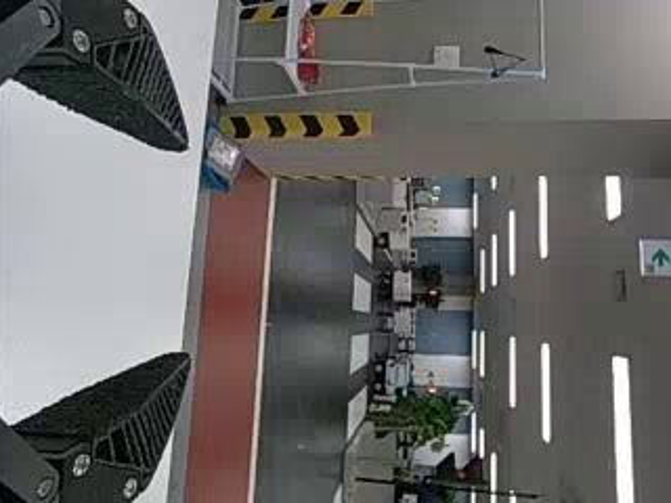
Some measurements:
<question>Which of the point at (175,175) and the point at (546,441) is at the greater distance from the camera?</question>
<answer>The point at (546,441).</answer>
<question>Tell me the distance between the camera and the point at (598,323). No need to be exact. Say it as you would aloud.</question>
<answer>Four hundred fourteen centimetres.</answer>
<question>Give the depth of the point at (376,114) relative to the camera. No need to be exact. Say it as you would aloud.</question>
<answer>Two hundred twenty-three centimetres.</answer>
<question>So how far away from us is the point at (196,112) in this picture? No need to be exact. Say it as you would aloud.</question>
<answer>Fifty-nine centimetres.</answer>
<question>Depth difference? the point at (365,403) vs. the point at (9,118). No need to be exact. Say it as you would aloud.</question>
<answer>Seven hundred ninety-five centimetres.</answer>
